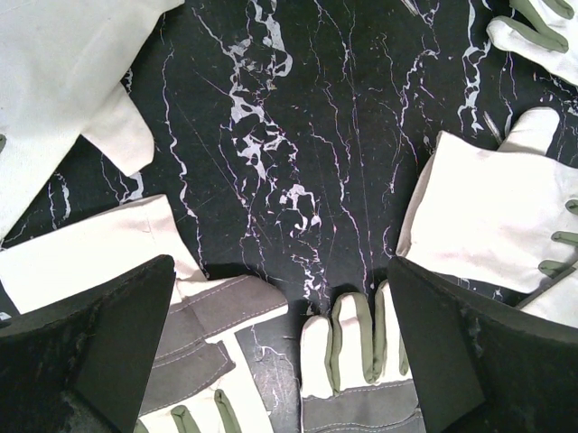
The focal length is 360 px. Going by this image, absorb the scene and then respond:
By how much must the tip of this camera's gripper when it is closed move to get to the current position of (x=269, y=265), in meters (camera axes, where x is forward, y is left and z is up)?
(0.157, 0.010, -0.021)

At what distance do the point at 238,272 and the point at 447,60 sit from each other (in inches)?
10.89

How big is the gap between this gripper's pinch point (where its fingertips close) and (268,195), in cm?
15.9

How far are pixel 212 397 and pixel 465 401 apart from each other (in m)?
0.250

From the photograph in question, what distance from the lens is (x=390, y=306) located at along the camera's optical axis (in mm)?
311

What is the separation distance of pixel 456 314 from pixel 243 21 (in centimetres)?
28.6

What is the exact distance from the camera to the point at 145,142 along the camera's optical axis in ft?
0.894

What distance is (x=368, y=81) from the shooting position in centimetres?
31.6

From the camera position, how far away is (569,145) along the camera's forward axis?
1.202 ft

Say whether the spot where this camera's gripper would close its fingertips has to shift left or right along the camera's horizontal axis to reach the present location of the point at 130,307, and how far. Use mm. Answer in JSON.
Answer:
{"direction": "left", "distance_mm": 46}

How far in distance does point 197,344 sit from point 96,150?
17.3 cm

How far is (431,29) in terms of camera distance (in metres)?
0.327

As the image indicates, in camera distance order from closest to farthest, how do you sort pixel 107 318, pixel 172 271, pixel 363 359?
pixel 107 318
pixel 172 271
pixel 363 359

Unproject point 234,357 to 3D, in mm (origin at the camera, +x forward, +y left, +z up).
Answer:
(299, 40, -117)

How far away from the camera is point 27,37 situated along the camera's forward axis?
24.6cm

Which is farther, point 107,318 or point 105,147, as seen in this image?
point 105,147

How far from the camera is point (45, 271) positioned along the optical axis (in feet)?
0.861

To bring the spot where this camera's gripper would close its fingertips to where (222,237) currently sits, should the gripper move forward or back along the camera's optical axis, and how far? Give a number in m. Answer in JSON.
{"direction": "forward", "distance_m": 0.147}

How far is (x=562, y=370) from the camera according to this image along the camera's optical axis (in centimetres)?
5.6

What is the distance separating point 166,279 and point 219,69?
0.685ft

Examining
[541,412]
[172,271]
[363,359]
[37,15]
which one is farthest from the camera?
[363,359]

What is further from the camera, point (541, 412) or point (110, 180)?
point (110, 180)

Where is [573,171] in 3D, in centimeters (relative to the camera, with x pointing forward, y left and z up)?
(36.3, -30.2, 5.0)

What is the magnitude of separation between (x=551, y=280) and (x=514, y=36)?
0.801 feet

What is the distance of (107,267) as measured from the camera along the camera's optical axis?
272 mm

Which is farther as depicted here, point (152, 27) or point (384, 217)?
point (384, 217)

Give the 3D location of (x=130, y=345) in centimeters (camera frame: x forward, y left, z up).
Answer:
(10.8, 4.7, -3.9)
